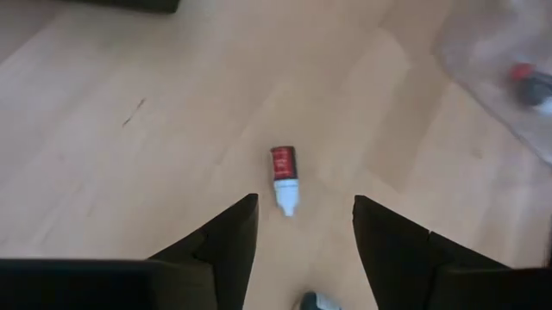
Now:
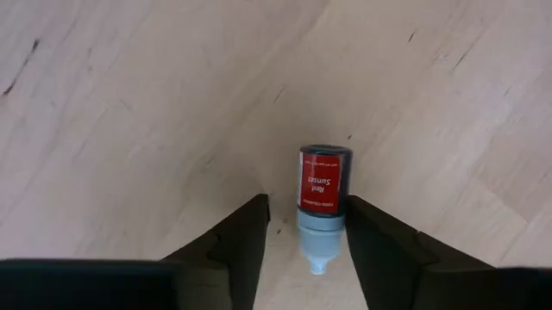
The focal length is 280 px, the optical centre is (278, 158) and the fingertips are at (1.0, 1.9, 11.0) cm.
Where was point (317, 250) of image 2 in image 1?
[285, 199]
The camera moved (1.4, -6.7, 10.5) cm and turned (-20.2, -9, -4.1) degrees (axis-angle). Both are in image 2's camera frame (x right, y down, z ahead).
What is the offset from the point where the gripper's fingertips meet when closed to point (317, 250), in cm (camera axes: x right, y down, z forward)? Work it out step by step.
In image 1: (285, 199)
Lens distortion: small
Corrected for the turn = (285, 199) rotated by (20.2, 9, 4.1) degrees = (331, 101)
Disparity in y = 101 - 250 = -149 px
Pixels from centre = 101 - 158 = -57 px
Depth = (focal length * move down - pixels from centre * move ahead) / disparity = (280 * (-6.7) - (-57) * 10.5) / (-149) = (-1876 - (-598.5)) / (-149) = -1277.5 / (-149) = 8.6 cm
Right of the camera = (x - centre x) * depth / focal length = (317 - 278) * 8.6 / 280 = 1.2 cm
Down from the camera = (y - centre y) * depth / focal length = (250 - 158) * 8.6 / 280 = 2.8 cm
Offset = (right, down, depth) - fingertips = (1.2, 2.8, 8.6) - (1.0, 1.9, 11.0) = (0.2, 0.9, -2.4) cm
Would closing now pinch that exact spot? maybe
